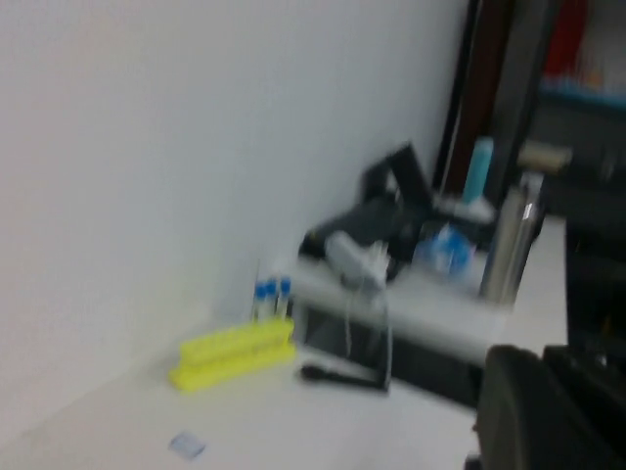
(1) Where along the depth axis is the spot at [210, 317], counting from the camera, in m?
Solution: 1.010 m.
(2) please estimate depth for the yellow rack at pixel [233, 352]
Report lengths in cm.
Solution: 86.9 cm.
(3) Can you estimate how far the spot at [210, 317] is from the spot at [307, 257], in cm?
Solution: 30.2 cm.
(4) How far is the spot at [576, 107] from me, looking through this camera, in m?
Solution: 2.760 m.
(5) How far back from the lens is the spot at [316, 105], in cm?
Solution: 114.7 cm.
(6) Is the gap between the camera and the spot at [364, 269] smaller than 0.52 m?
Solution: No.
